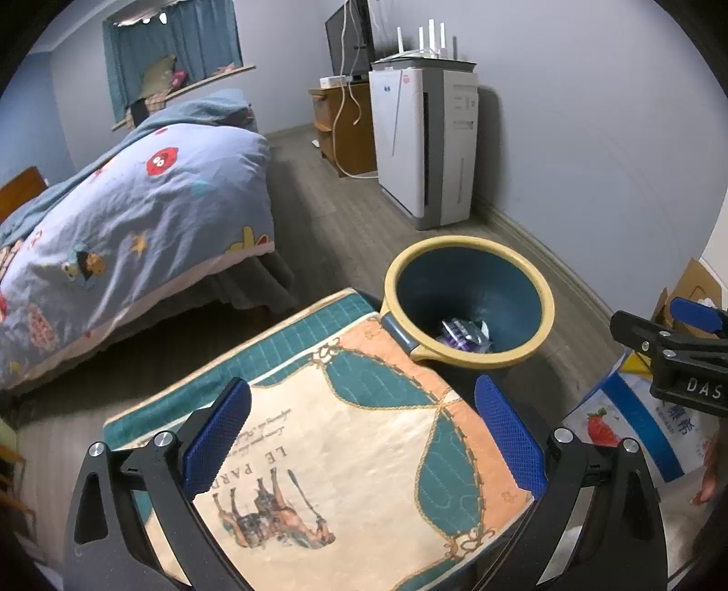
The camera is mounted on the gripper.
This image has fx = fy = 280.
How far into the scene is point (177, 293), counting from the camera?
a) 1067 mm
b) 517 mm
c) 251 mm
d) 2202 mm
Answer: b
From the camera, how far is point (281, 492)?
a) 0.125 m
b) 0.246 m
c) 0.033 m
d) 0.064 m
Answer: b
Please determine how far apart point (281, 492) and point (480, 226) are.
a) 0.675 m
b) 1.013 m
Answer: b
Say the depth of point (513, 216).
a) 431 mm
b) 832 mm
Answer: b
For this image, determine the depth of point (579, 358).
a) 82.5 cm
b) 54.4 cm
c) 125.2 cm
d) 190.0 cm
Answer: b
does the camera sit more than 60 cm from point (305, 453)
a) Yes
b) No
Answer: b
